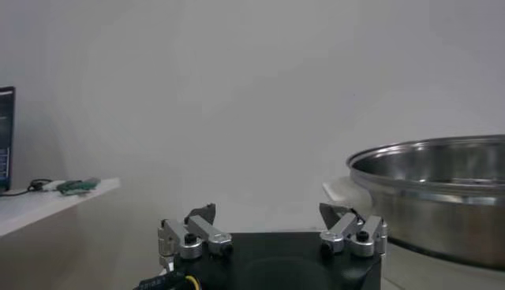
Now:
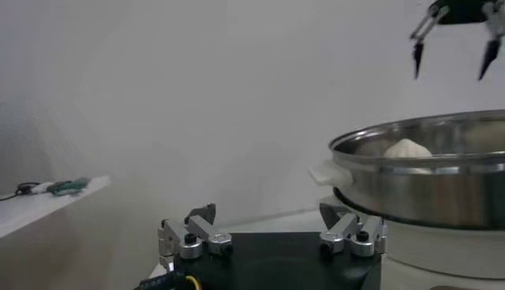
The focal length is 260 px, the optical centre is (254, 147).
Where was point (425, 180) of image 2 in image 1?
[455, 210]
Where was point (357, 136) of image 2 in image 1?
[378, 153]
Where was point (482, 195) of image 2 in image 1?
out of view
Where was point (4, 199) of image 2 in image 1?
[16, 195]
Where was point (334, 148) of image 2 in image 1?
[352, 165]
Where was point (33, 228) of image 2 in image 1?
[43, 224]
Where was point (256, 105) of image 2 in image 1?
[271, 115]
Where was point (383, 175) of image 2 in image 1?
[406, 199]
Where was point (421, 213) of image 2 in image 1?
[449, 247]
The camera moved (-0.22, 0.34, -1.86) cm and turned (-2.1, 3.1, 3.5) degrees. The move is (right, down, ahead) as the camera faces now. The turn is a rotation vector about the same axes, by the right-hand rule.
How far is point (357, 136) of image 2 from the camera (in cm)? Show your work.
Match in image 1: (378, 153)
Lens distortion: small
Without the rotation = (378, 153) rotated by (2.1, -3.1, -3.5) degrees = (361, 136)
Shift in x = 361 - 357 = 4 px, too small to triangulate
Depth ~ 47.1 cm
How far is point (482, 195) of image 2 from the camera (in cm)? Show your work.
Match in image 1: out of view, so can't triangulate
Depth ~ 24.2 cm
